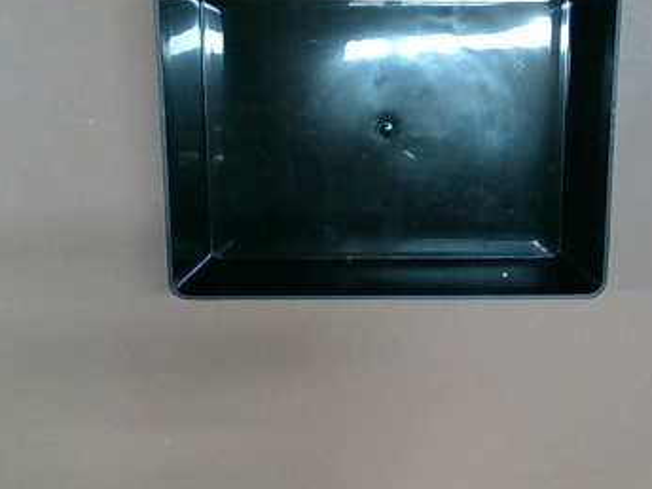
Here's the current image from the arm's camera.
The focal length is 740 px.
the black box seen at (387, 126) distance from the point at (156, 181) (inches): 7.9
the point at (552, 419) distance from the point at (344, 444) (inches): 7.4
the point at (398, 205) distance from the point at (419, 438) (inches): 8.3
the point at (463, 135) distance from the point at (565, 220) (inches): 4.4
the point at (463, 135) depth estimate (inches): 23.8
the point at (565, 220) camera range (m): 0.602
